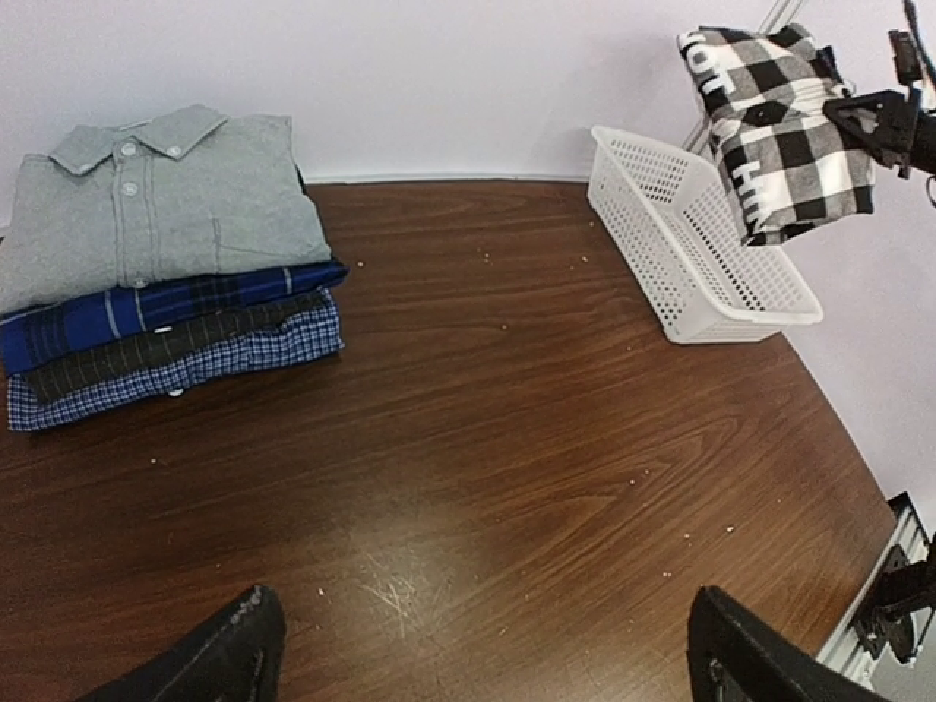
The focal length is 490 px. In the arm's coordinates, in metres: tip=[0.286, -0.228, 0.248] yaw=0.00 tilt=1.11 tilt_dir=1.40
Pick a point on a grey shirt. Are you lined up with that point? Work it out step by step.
Grey shirt: pixel (186, 193)
Where the gripper would land if lowered straight down: (365, 663)
Error right in the image ≈ -0.184 m
Error up in the image ≈ 0.257 m
Image right, in the arm's axes = (cos(yaw), sin(yaw)) = (cos(0.00), sin(0.00)) = (1.000, 0.000)
Image up, in the arm's axes = (-sin(yaw), cos(yaw)) = (0.000, 1.000)
Move = error right · image right + error up · image up = -0.184 · (1.000, 0.000) + 0.257 · (0.000, 1.000) = (-0.184, 0.257) m
New position = tip + move = (0.286, -0.228) + (-0.184, 0.257) = (0.102, 0.029) m
Length of the move = √((-0.184)² + 0.257²) = 0.316 m
Lined up (within 0.02 m)? 0.316 ≥ 0.02, so no
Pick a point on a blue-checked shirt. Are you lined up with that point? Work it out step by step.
Blue-checked shirt: pixel (79, 332)
Where the gripper would land if lowered straight down: (365, 663)
Error right in the image ≈ -0.227 m
Error up in the image ≈ 0.152 m
Image right, in the arm's axes = (cos(yaw), sin(yaw)) = (cos(0.00), sin(0.00)) = (1.000, 0.000)
Image up, in the arm's axes = (-sin(yaw), cos(yaw)) = (0.000, 1.000)
Move = error right · image right + error up · image up = -0.227 · (1.000, 0.000) + 0.152 · (0.000, 1.000) = (-0.227, 0.152) m
New position = tip + move = (0.286, -0.228) + (-0.227, 0.152) = (0.059, -0.076) m
Length of the move = √((-0.227)² + 0.152²) = 0.273 m
Lined up (within 0.02 m)? 0.273 ≥ 0.02, so no
